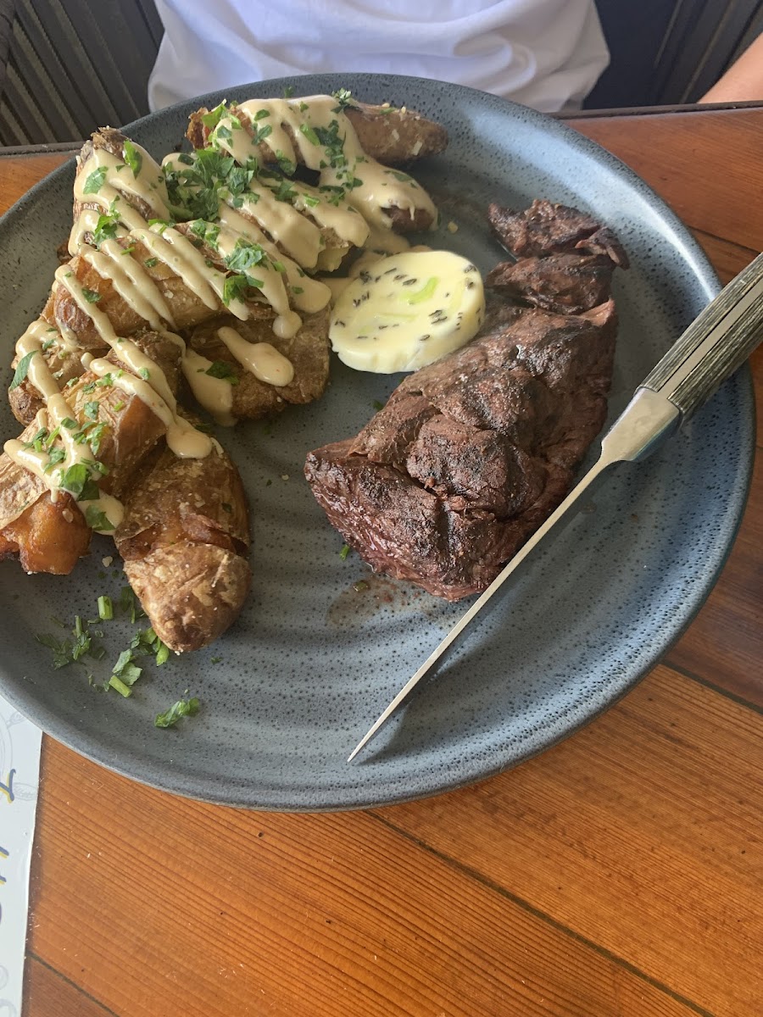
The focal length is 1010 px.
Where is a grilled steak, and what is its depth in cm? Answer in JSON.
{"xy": [485, 419], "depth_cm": 33.0}
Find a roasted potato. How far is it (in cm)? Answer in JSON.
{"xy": [370, 131], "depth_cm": 40.0}
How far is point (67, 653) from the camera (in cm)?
34.0
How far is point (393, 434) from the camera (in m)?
0.33
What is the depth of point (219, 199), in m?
0.37
